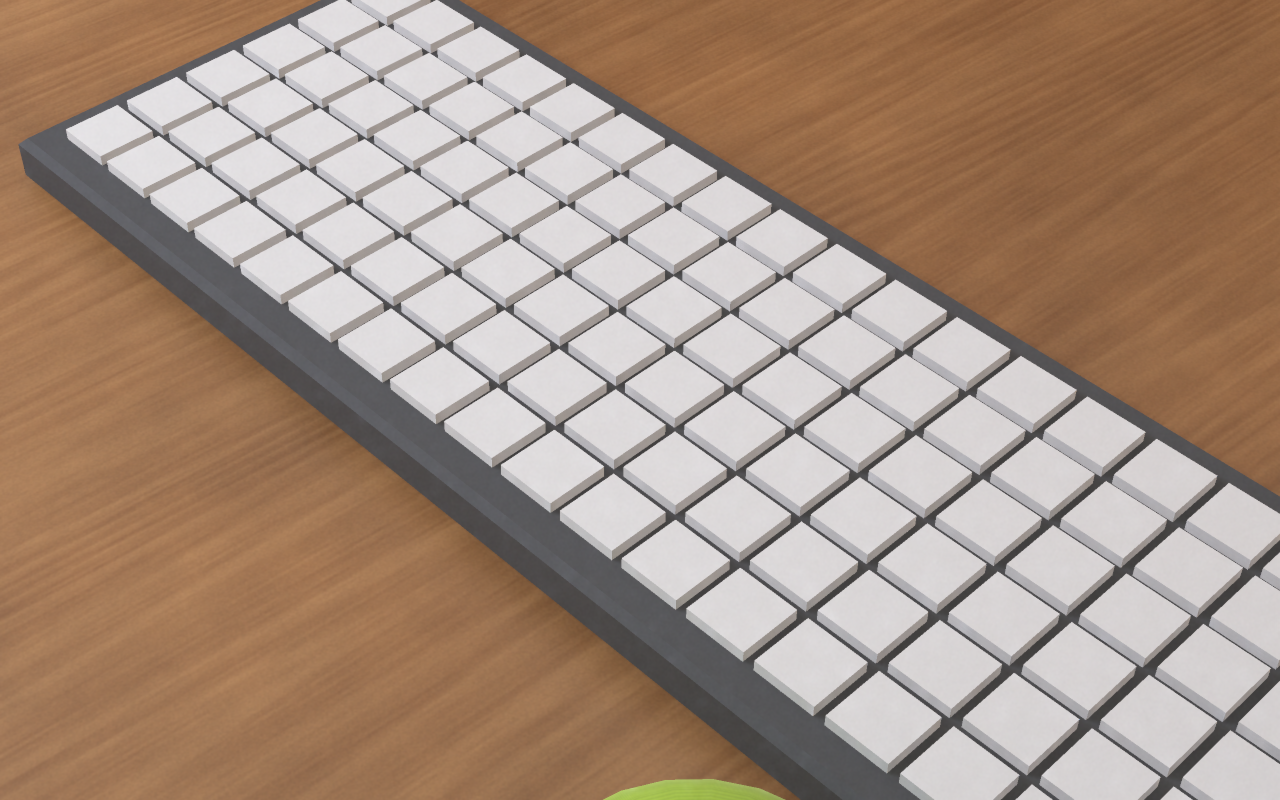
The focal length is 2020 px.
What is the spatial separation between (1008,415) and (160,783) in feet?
0.66

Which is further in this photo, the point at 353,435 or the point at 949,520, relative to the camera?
the point at 353,435

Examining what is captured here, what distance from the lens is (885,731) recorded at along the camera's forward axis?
39.2 cm

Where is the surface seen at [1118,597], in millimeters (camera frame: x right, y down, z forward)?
(99, 41, 417)

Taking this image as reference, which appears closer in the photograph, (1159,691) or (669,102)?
(1159,691)

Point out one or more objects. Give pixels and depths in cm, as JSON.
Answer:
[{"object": "keyboard", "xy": [705, 415], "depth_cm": 45.5}]

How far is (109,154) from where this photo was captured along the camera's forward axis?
1.718 ft

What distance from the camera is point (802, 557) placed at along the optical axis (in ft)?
1.39

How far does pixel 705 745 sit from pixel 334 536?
99 millimetres

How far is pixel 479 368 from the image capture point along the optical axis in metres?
0.47

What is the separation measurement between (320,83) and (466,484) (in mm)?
155

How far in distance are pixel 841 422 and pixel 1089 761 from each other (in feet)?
0.33

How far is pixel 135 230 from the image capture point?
1.661 feet

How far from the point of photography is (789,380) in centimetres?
46.4

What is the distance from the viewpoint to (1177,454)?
0.45 metres

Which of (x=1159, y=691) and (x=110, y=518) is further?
(x=110, y=518)

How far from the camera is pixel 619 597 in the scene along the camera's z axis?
0.42 metres

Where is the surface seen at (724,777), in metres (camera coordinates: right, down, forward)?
(0.017, 0.075, 0.404)
